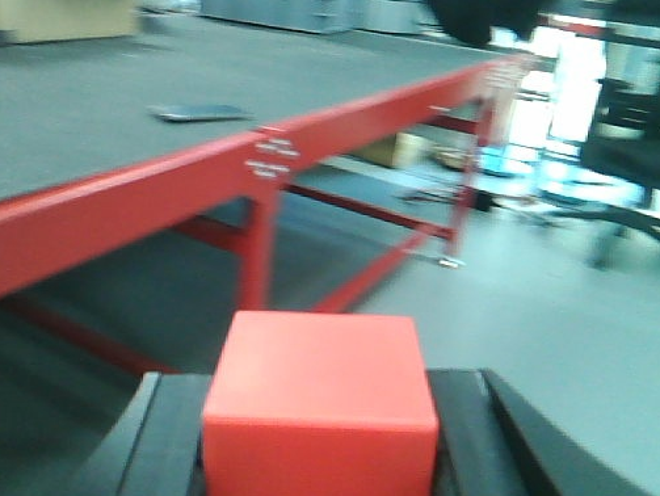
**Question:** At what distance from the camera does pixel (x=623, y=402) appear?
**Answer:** 6.1ft

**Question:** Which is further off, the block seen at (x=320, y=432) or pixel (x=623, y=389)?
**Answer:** pixel (x=623, y=389)

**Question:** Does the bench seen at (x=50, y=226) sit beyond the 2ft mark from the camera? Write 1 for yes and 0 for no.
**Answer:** 1

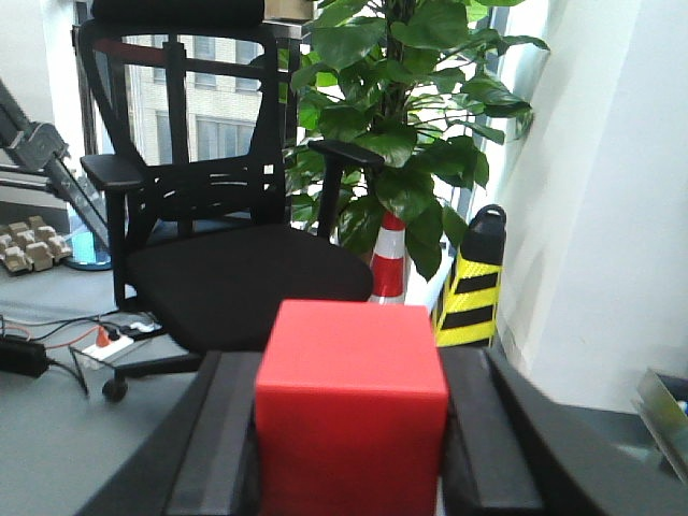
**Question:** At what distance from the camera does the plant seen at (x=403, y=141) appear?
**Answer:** 4.9ft

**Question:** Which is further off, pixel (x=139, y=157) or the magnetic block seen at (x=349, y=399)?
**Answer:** pixel (x=139, y=157)

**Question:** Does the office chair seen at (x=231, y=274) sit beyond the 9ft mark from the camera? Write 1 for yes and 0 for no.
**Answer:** 0

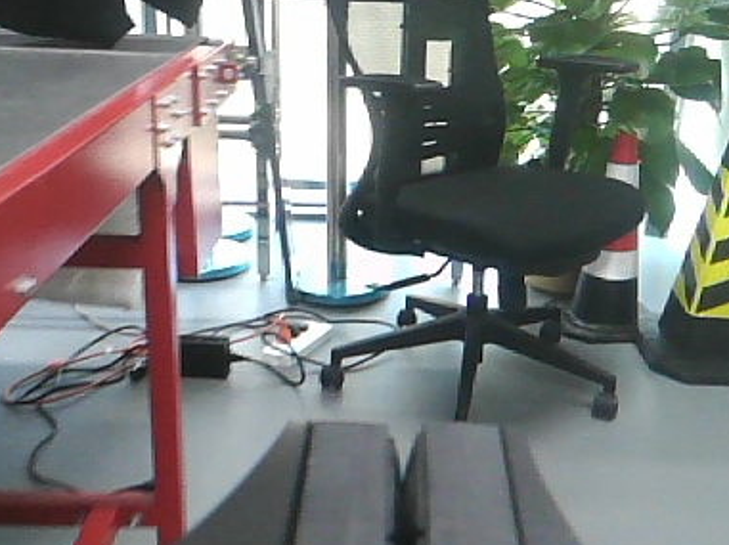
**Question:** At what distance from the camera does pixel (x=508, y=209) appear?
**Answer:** 6.0ft

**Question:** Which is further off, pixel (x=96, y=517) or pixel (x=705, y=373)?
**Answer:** pixel (x=705, y=373)

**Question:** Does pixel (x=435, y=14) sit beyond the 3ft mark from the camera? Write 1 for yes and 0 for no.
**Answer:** 1

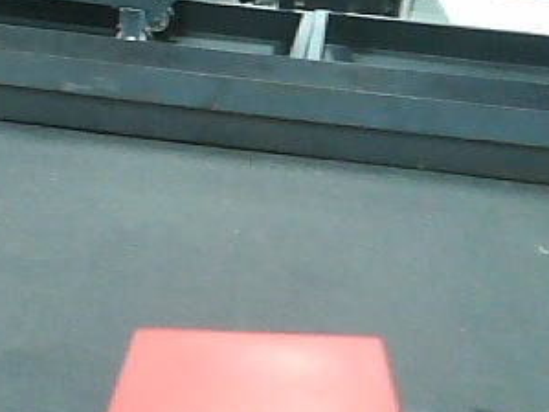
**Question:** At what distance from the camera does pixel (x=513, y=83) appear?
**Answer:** 3.9ft

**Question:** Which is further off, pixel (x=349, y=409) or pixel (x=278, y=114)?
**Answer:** pixel (x=278, y=114)

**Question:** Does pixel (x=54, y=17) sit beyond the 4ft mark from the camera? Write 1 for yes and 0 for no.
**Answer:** 1

